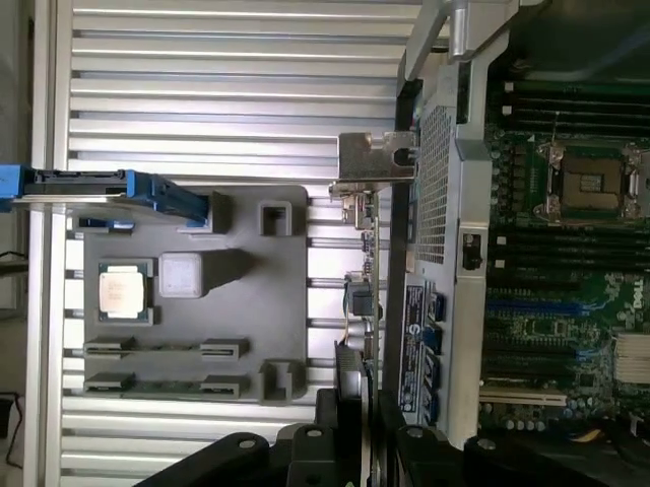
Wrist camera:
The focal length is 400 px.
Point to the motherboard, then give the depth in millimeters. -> (569, 255), 360 mm
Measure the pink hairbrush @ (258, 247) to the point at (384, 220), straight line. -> This image doesn't seem to have a pink hairbrush in it.
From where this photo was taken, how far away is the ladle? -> I can't answer that: there isn't a ladle in the photo.
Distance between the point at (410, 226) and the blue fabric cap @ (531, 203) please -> I can't find the blue fabric cap in this picture.
